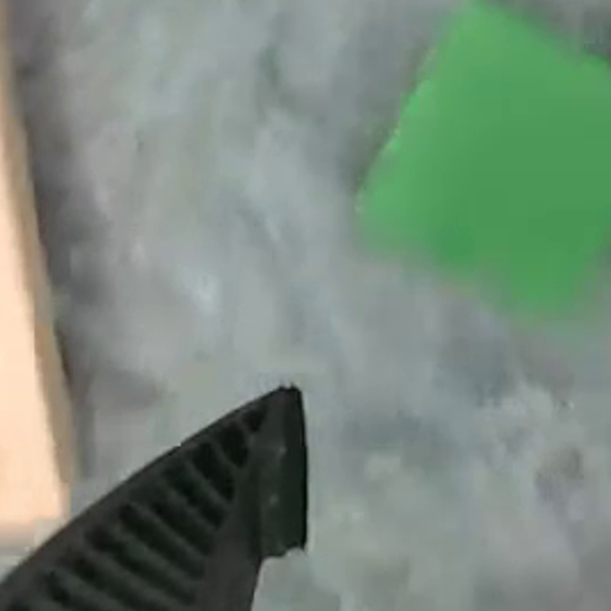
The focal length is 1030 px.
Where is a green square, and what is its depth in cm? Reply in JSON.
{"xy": [518, 161], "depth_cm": 14.2}
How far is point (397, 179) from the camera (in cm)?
14.4
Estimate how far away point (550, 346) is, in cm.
16.2
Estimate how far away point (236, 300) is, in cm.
15.9
